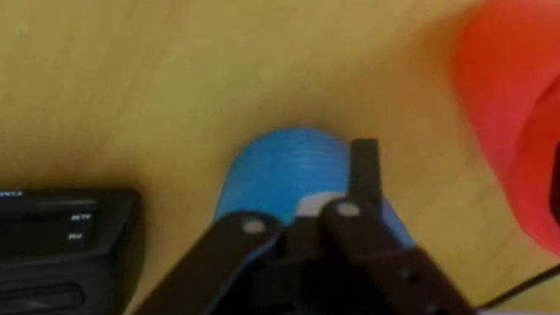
The camera is separated from the blue cup at (287, 168) by 20.9 cm.
The spot at (470, 206) sits 27.1 cm from the camera.
Along the camera's viewing axis, the spot at (222, 65) is 23.1 cm out.
